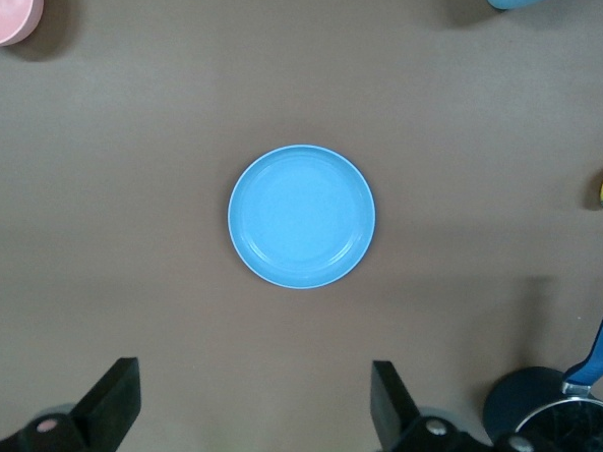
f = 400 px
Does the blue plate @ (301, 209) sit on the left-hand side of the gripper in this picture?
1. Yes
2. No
2
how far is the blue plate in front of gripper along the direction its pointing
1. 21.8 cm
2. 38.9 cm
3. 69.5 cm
2
